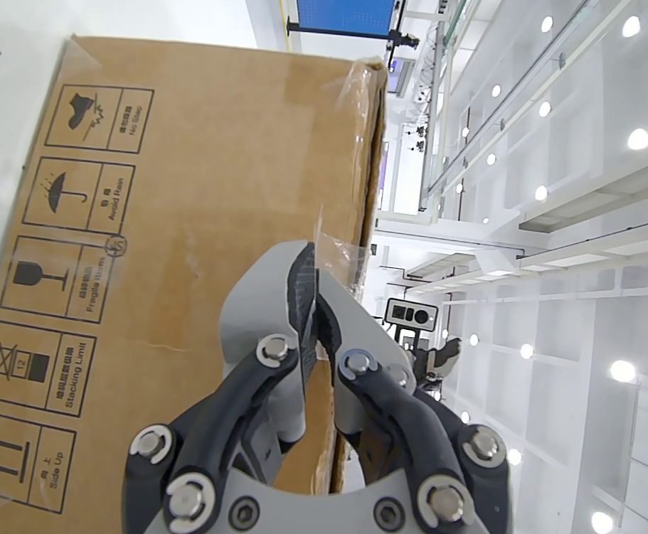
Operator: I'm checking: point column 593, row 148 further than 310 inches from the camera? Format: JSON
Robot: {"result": false}
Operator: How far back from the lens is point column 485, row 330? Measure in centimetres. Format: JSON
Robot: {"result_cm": 698.1}
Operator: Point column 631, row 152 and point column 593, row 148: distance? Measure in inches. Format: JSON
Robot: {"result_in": 22.2}
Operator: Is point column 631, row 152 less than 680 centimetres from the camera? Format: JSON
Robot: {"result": true}
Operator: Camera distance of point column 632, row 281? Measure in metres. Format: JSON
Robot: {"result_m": 4.502}
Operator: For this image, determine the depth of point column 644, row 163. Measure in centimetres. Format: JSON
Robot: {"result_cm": 373.0}
